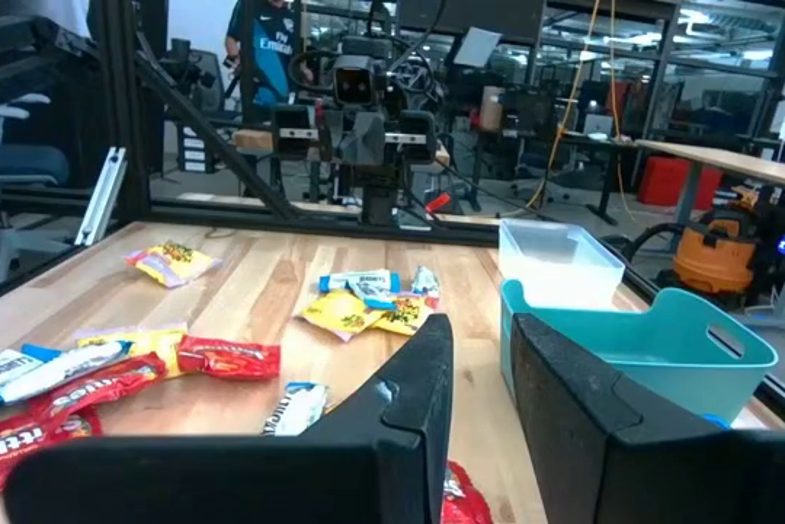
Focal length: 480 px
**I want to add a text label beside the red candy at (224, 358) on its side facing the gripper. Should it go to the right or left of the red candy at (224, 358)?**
right

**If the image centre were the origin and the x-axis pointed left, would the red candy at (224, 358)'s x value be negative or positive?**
positive

